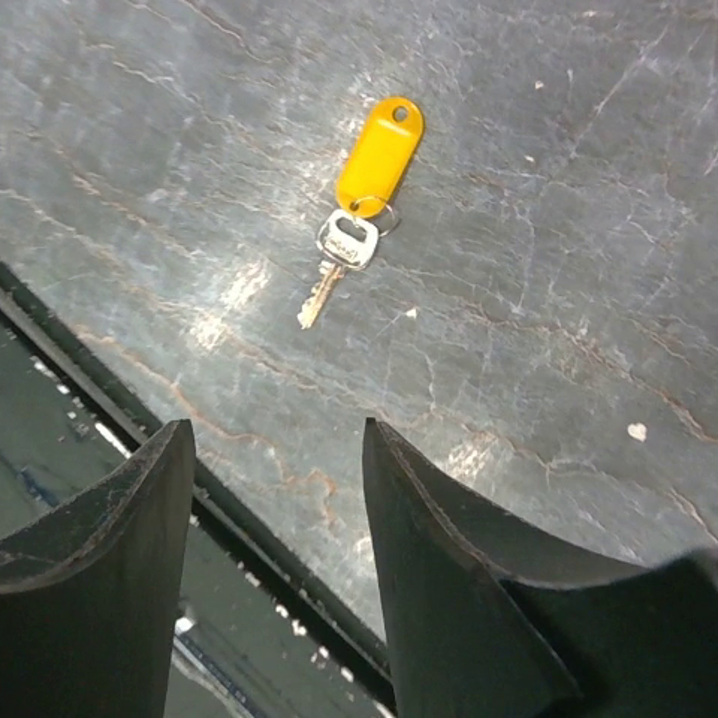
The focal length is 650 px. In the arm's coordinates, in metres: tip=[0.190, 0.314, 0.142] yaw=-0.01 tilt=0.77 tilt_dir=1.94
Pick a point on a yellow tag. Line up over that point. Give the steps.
Yellow tag: pixel (392, 130)
Where the gripper would land: (387, 347)
Error right in the picture ≈ 0.001 m
Error up in the picture ≈ 0.087 m
Picture right, in the arm's axes = (cos(yaw), sin(yaw)) = (cos(-0.01), sin(-0.01)) = (1.000, -0.010)
Picture up, in the arm's axes = (-sin(yaw), cos(yaw)) = (0.010, 1.000)
Move = error right * picture right + error up * picture up = 0.001 * (1.000, -0.010) + 0.087 * (0.010, 1.000) = (0.002, 0.087) m
Target = tip + move = (0.190, 0.314) + (0.002, 0.087) = (0.192, 0.401) m
Length of the move = sqrt(0.002^2 + 0.087^2) = 0.087 m
Lined up before the move (within 0.02 m)? 0.087 >= 0.02, so no
